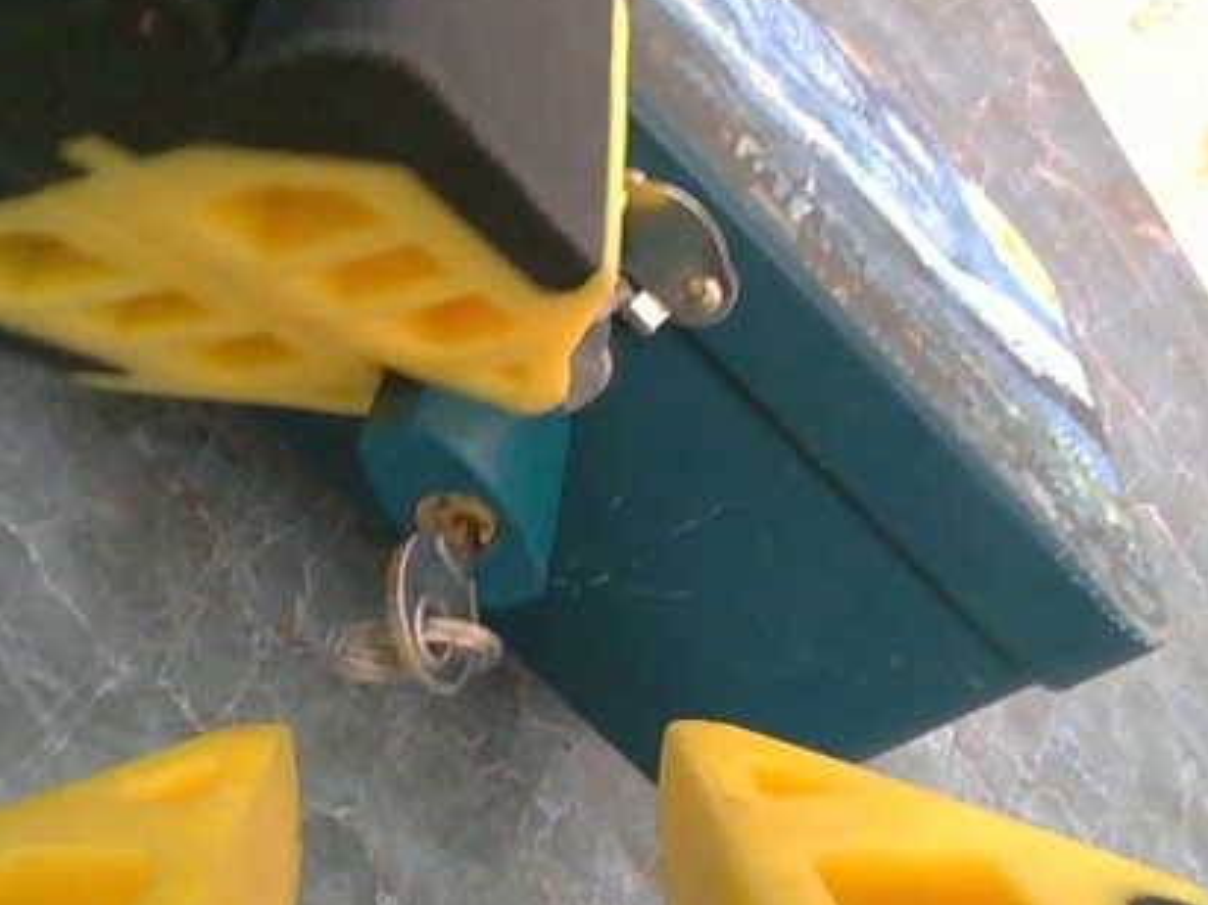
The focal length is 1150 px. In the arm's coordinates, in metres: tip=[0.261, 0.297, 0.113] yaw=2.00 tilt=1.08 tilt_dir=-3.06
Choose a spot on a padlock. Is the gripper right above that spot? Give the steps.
Padlock: pixel (474, 468)
Going straight down, the gripper lands at: (117, 879)
Error right in the image ≈ -0.001 m
Error up in the image ≈ 0.028 m
Image right, in the arm's axes = (cos(yaw), sin(yaw)) = (cos(2.00), sin(2.00)) = (-0.416, 0.909)
Image up, in the arm's axes = (-sin(yaw), cos(yaw)) = (-0.909, -0.416)
Move = error right × image right + error up × image up = -0.001 × (-0.416, 0.909) + 0.028 × (-0.909, -0.416) = (-0.025, -0.013) m
Goal = tip + move = (0.261, 0.297) + (-0.025, -0.013) = (0.236, 0.284) m
Length of the move = √((-0.025)² + (-0.013)²) = 0.028 m
Lined up (within 0.02 m)? 0.028 ≥ 0.02, so no
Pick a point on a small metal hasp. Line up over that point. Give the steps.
Small metal hasp: pixel (674, 274)
Going straight down, the gripper lands at: (117, 879)
Error right in the image ≈ 0.025 m
Error up in the image ≈ 0.058 m
Image right, in the arm's axes = (cos(yaw), sin(yaw)) = (cos(2.00), sin(2.00)) = (-0.416, 0.909)
Image up, in the arm's axes = (-sin(yaw), cos(yaw)) = (-0.909, -0.416)
Move = error right × image right + error up × image up = 0.025 × (-0.416, 0.909) + 0.058 × (-0.909, -0.416) = (-0.063, -0.001) m
Goal = tip + move = (0.261, 0.297) + (-0.063, -0.001) = (0.198, 0.296) m
Length of the move = √((-0.063)² + (-0.001)²) = 0.063 m
Lined up before the move (within 0.02 m)? 0.063 ≥ 0.02, so no
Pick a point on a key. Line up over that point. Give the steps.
Key: pixel (445, 586)
Going straight down, the gripper lands at: (117, 879)
Error right in the image ≈ 0.001 m
Error up in the image ≈ 0.019 m
Image right, in the arm's axes = (cos(yaw), sin(yaw)) = (cos(2.00), sin(2.00)) = (-0.416, 0.909)
Image up, in the arm's axes = (-sin(yaw), cos(yaw)) = (-0.909, -0.416)
Move = error right × image right + error up × image up = 0.001 × (-0.416, 0.909) + 0.019 × (-0.909, -0.416) = (-0.018, -0.007) m
Goal = tip + move = (0.261, 0.297) + (-0.018, -0.007) = (0.243, 0.290) m
Length of the move = √((-0.018)² + (-0.007)²) = 0.019 m
Lined up before the move (within 0.02 m)? 0.019 < 0.02, so yes
